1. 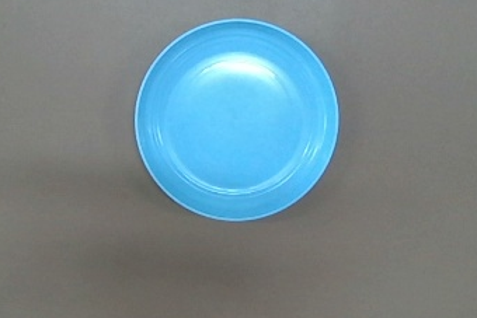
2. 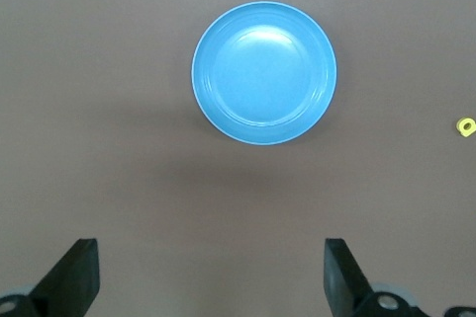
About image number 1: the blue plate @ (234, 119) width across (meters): 0.198
